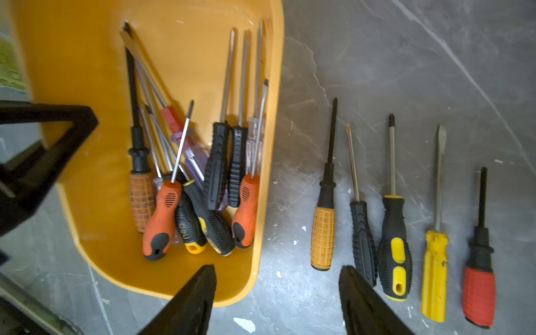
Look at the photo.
gripper tip distance to the orange-handled screwdriver seen at (244,214) (metres) ... 0.078
